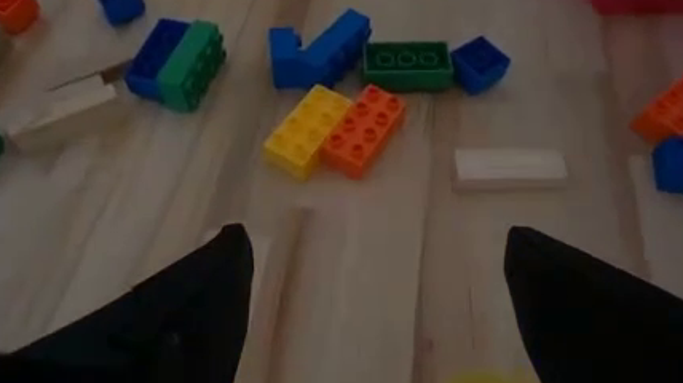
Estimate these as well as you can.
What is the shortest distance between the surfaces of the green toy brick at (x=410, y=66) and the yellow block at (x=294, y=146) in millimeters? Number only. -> 24
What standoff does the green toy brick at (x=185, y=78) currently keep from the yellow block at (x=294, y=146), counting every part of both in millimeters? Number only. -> 67
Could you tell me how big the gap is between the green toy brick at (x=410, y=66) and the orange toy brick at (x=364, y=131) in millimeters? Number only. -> 12
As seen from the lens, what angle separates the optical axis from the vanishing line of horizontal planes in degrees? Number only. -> 60
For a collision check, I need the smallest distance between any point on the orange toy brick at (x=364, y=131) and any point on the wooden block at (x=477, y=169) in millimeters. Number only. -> 42
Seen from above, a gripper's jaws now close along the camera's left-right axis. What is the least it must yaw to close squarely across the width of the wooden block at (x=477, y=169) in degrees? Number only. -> 89
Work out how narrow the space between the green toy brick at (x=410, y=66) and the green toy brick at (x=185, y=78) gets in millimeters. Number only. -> 105
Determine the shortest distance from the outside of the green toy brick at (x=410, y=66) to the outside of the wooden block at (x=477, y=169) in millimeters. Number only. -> 59
